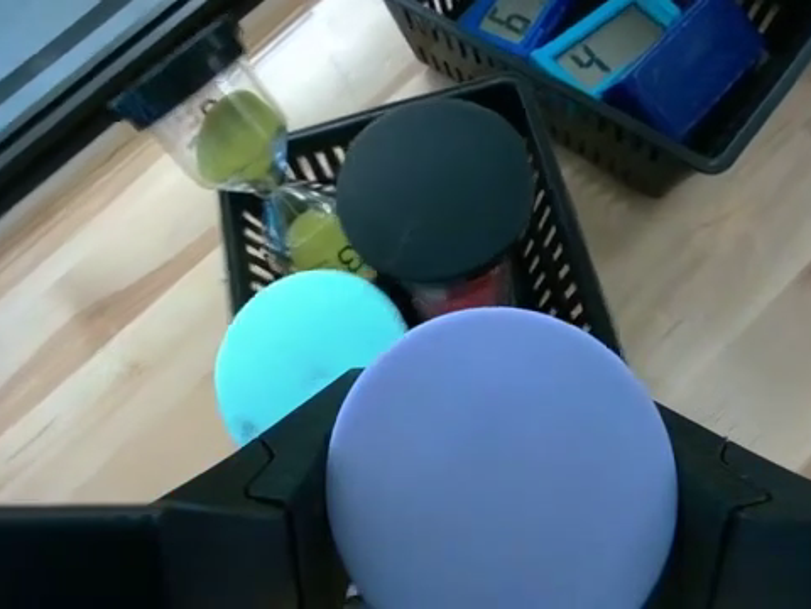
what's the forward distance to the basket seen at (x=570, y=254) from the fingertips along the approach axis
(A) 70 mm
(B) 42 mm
A
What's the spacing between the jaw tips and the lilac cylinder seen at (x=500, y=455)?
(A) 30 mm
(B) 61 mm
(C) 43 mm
C
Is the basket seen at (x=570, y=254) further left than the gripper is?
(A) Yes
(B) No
B
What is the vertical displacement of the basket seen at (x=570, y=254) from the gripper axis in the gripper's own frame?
13 mm up.
